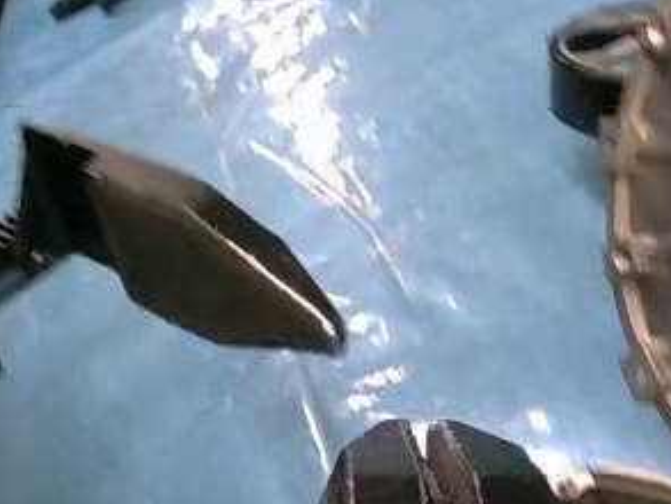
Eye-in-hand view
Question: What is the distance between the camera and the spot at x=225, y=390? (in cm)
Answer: Along the camera's viewing axis, the spot at x=225, y=390 is 22.8 cm out.

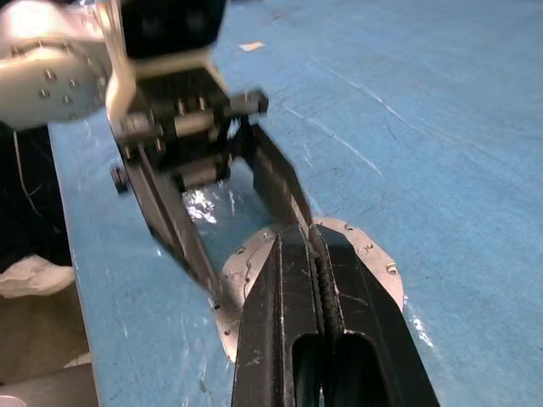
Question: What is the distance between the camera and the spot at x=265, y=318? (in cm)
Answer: Along the camera's viewing axis, the spot at x=265, y=318 is 6.5 cm out.

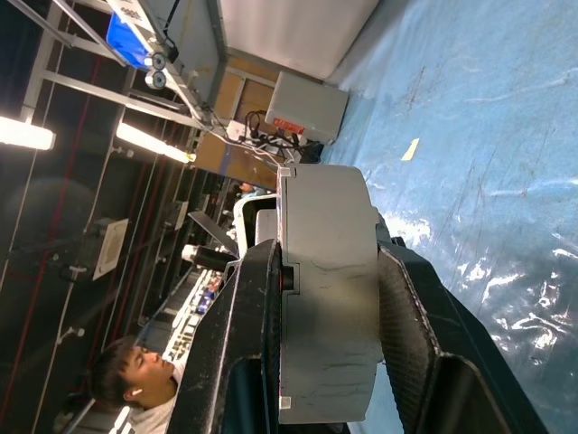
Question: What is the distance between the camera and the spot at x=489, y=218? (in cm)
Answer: Along the camera's viewing axis, the spot at x=489, y=218 is 21.7 cm out.

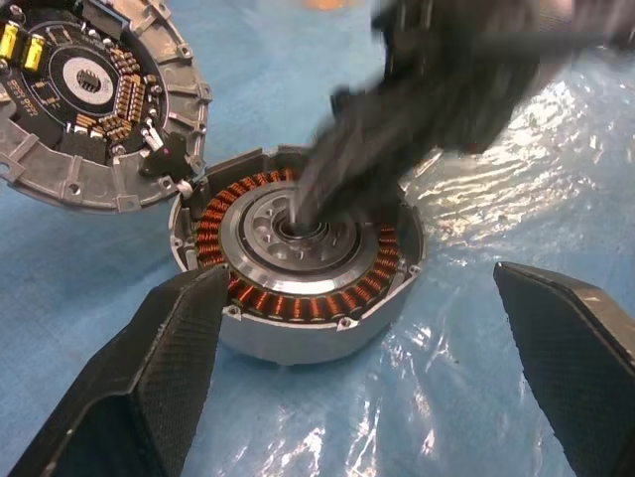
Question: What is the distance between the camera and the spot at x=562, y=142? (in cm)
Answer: Along the camera's viewing axis, the spot at x=562, y=142 is 26.7 cm out.

